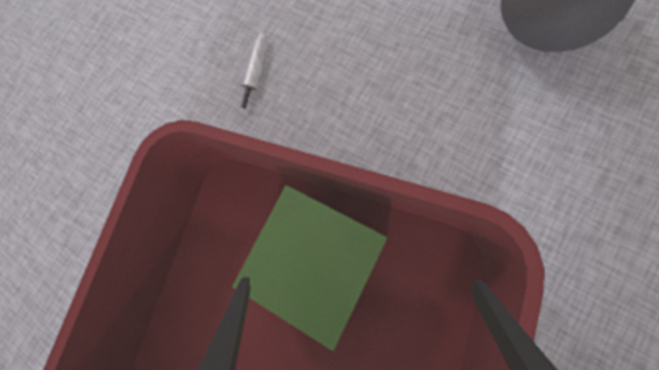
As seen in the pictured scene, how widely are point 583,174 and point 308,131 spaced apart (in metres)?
0.15

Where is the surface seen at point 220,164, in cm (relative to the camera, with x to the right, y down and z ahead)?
(-6.7, -1.3, 22.0)

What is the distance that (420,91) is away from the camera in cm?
21.2

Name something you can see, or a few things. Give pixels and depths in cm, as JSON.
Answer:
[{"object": "block", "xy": [311, 266], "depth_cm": 15.5}, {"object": "plug", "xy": [253, 67], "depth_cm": 22.0}]

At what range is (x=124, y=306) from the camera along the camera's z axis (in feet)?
0.60

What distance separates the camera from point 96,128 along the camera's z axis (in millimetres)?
241

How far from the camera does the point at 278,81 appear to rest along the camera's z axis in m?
0.23

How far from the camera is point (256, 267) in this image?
0.517 ft

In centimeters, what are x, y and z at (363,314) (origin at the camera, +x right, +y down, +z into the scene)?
(1.7, 6.6, 19.6)

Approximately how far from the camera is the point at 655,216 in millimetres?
187

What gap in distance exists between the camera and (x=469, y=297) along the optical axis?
0.19m

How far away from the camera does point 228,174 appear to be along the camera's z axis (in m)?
0.22

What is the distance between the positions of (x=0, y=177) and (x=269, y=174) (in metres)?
0.20
